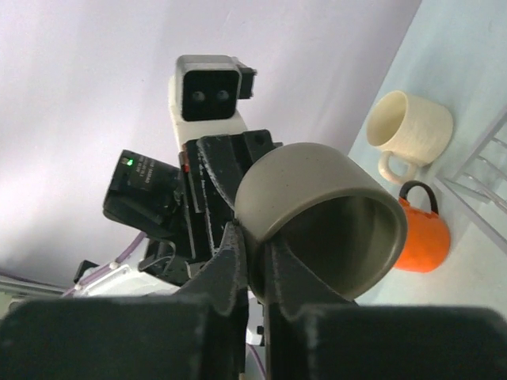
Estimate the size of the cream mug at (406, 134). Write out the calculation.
Actual size ≈ 12.6 cm
Opposite edges: (389, 180), (421, 97)
Size in pixels = √((421 - 389)² + (180 - 97)²) = 89 px
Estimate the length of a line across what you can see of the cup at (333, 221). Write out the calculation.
Actual size ≈ 6.5 cm
Opposite edges: (238, 221), (405, 221)
Size in pixels = 405 - 238 = 167 px
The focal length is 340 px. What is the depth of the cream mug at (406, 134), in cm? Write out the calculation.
Distance = focal length · actual size / size in pixels = 340 · 12.6 / 89 = 48.1 cm
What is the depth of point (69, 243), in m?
0.779
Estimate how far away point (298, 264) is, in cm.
9.8
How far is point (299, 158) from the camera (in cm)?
13.9
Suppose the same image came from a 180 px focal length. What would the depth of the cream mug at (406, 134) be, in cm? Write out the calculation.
Distance = focal length · actual size / size in pixels = 180 · 12.6 / 89 = 25.5 cm
